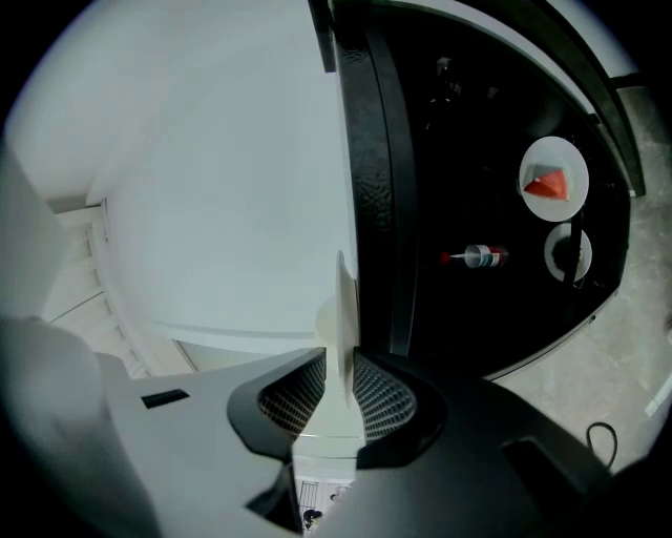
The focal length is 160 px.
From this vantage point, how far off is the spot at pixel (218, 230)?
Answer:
The estimated depth of the spot at pixel (218, 230) from the camera is 447 mm.
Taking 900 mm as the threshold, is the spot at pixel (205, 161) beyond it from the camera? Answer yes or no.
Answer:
No.
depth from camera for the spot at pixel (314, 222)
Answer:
The range from the camera to the spot at pixel (314, 222) is 428 mm.
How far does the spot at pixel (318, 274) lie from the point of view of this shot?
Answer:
The distance from the camera to the spot at pixel (318, 274) is 481 mm.
